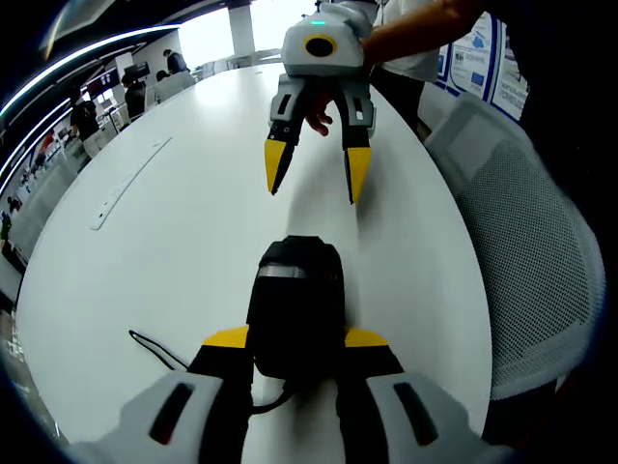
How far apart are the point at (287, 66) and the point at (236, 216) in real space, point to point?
Approximately 17.0 cm
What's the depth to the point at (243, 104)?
Approximately 48.0 cm
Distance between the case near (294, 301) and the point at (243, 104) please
Approximately 59.0 cm
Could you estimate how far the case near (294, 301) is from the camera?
Approximately 8.3 cm
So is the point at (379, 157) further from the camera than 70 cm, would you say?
Nope
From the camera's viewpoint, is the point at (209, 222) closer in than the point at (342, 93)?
Nope
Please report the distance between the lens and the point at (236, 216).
Approximately 22.2 cm
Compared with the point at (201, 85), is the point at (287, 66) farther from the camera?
Nope
